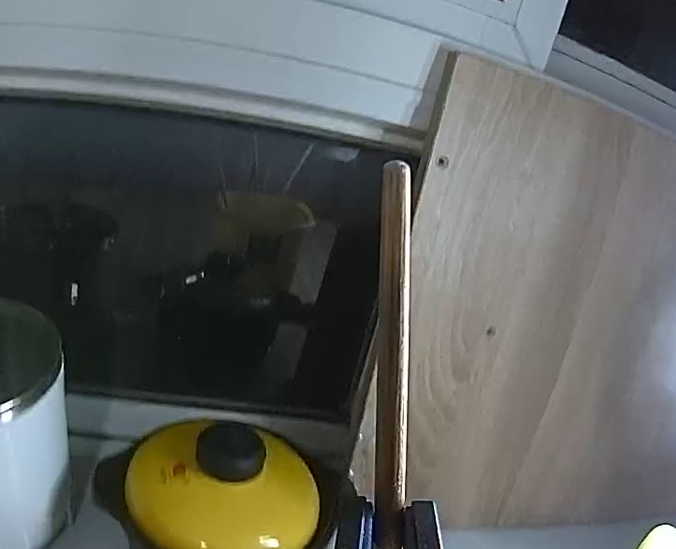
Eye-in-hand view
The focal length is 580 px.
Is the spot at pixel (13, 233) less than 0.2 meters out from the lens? no
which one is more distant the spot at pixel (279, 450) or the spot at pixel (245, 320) The spot at pixel (245, 320) is deeper.
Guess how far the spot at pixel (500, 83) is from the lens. 0.397 meters.
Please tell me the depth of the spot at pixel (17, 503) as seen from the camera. Around 0.331 meters.
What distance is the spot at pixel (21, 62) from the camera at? Close to 0.347 meters.
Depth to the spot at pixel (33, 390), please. The camera is 0.335 meters from the spot at pixel (33, 390).
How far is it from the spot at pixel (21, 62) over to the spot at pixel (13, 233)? That's roughly 0.170 meters.
